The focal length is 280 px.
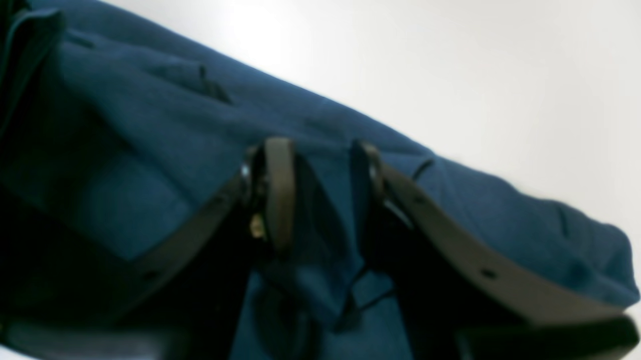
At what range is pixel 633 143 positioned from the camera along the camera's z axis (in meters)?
0.115

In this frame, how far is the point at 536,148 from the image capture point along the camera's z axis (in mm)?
119

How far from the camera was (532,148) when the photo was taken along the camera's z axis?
0.390 feet

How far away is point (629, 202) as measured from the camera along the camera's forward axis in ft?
0.377

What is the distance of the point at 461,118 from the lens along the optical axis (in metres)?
0.121

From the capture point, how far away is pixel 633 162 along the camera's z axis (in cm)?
11.5

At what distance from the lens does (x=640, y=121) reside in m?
0.115
